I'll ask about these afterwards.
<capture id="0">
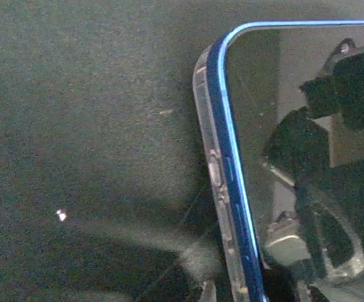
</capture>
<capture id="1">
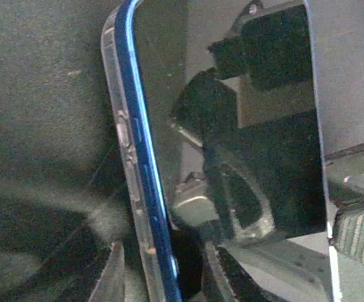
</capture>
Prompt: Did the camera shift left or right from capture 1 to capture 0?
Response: left

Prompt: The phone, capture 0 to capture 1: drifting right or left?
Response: left

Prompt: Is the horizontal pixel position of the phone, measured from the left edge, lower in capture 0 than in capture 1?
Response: no

